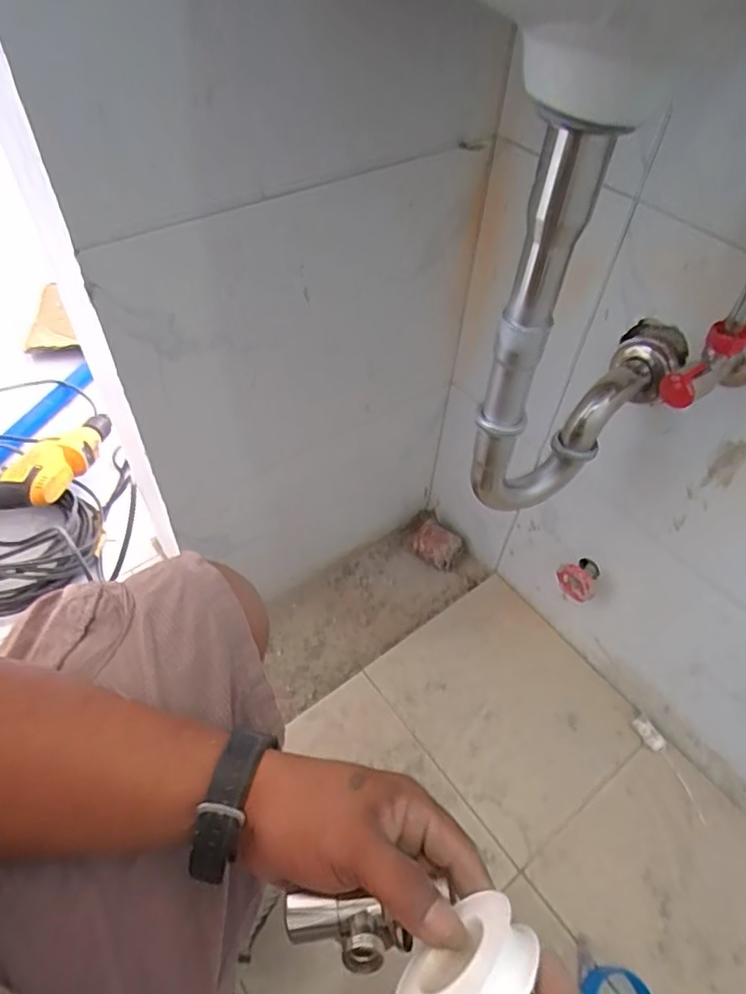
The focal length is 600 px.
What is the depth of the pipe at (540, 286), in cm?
46.8
